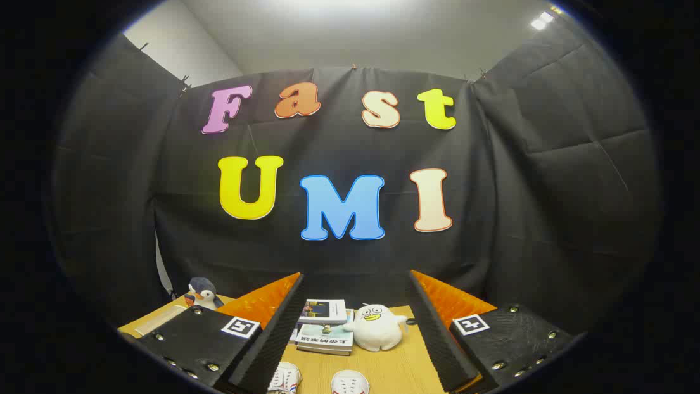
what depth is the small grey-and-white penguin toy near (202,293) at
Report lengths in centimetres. 50.3 cm
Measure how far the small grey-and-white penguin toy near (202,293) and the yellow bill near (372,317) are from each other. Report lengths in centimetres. 57.3 cm
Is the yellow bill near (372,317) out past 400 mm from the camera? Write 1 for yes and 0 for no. 1
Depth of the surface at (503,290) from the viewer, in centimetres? 65.9 cm
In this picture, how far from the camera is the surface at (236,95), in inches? 38.0 in
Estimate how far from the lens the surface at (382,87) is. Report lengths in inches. 37.9 in
